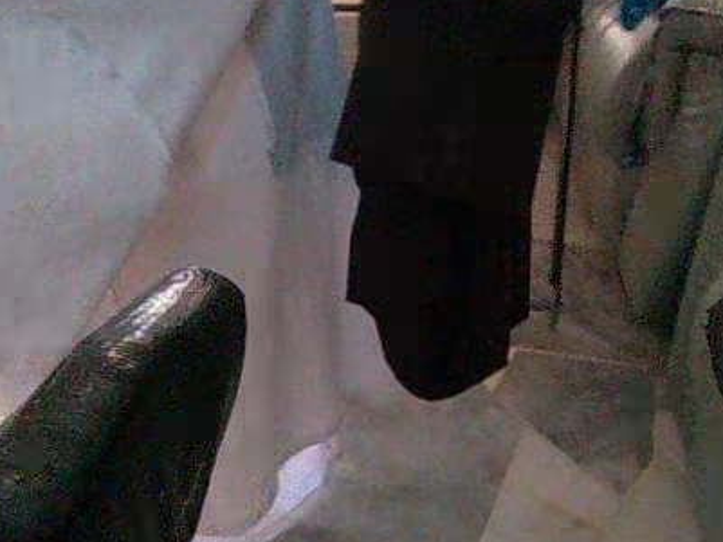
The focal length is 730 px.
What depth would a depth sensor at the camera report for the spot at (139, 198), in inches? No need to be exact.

19

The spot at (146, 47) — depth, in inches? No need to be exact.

19

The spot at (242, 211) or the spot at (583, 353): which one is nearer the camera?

spot at (242, 211)

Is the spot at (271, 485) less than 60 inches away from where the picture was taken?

Yes

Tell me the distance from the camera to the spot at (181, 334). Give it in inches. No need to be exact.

3

